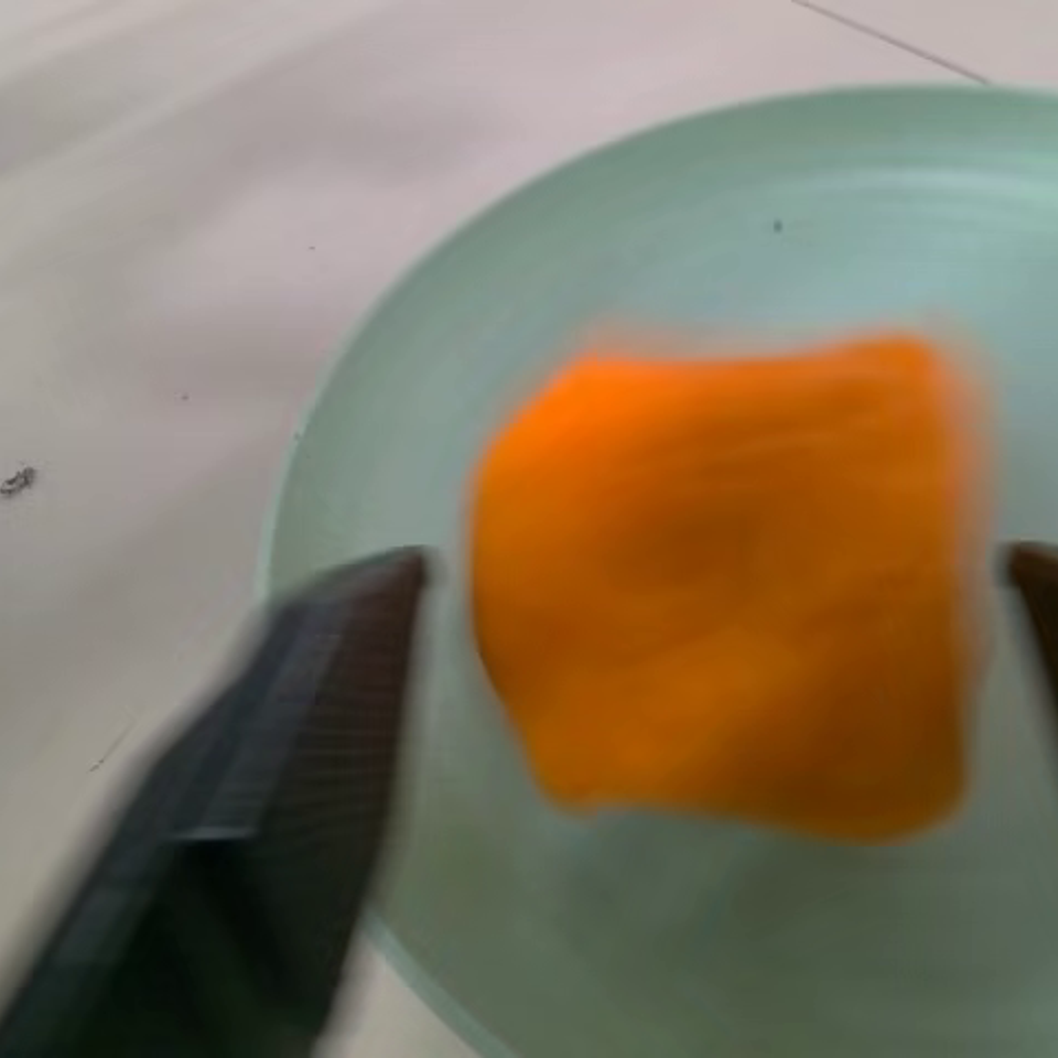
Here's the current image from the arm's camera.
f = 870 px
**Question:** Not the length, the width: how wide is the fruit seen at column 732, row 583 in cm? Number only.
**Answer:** 5.5

